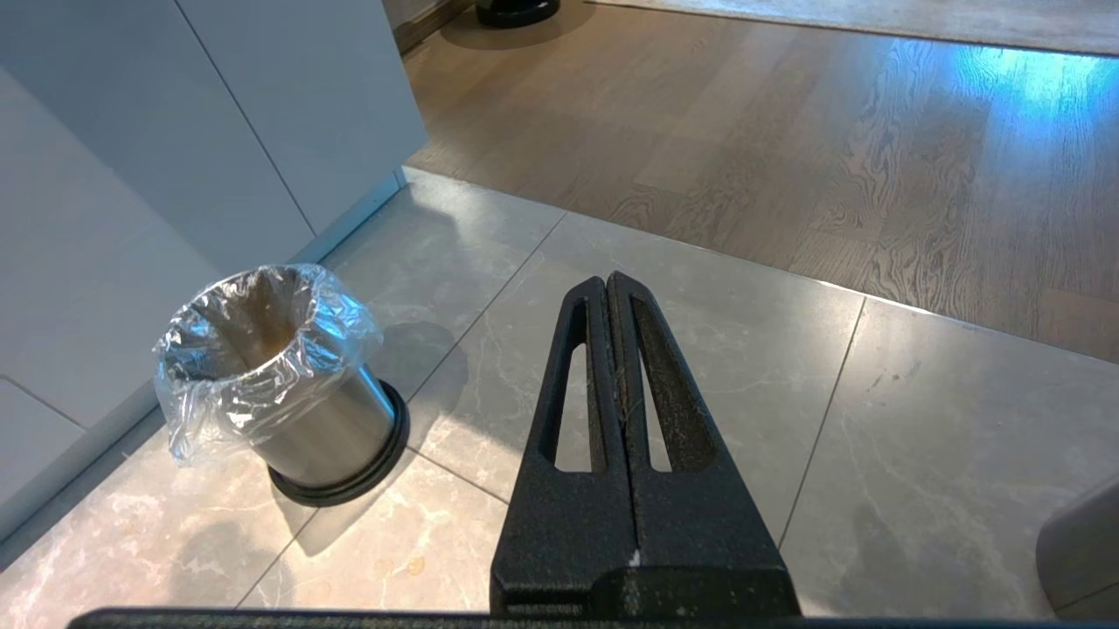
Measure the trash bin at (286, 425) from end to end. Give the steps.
Real size ≈ 34.6 cm
Endpoints: (234, 276), (315, 506)
Size in the image = √((315 - 234)² + (506 - 276)²) = 244 px
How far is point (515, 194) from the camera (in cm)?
123.1
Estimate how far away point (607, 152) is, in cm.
128.9
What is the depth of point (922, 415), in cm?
78.3
